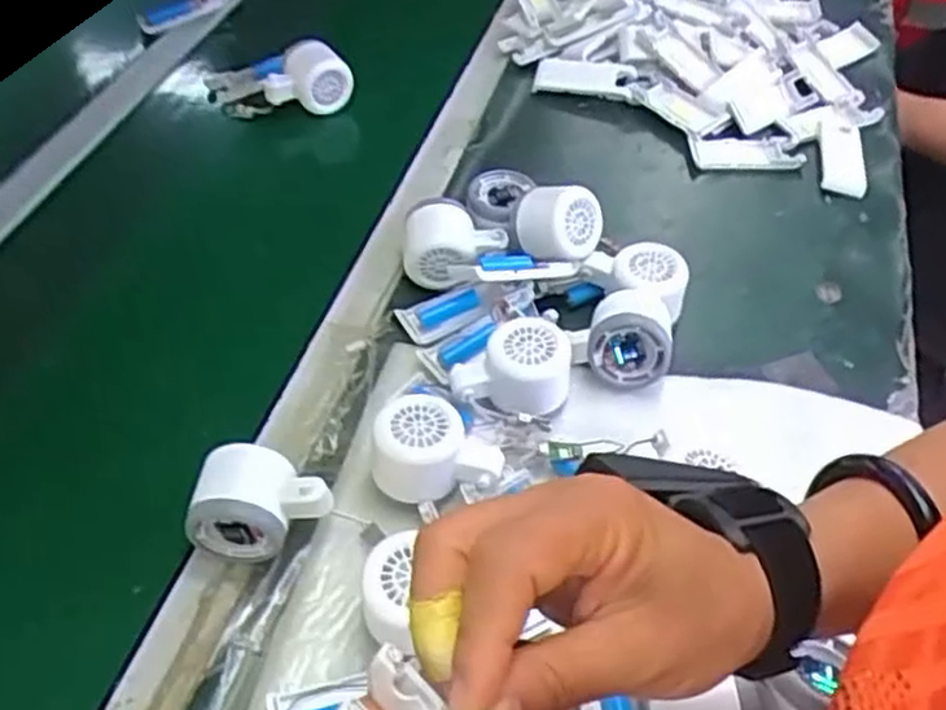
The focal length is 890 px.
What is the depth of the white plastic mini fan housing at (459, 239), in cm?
71.7
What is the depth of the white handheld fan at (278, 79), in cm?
91.9
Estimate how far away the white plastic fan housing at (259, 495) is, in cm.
55.0
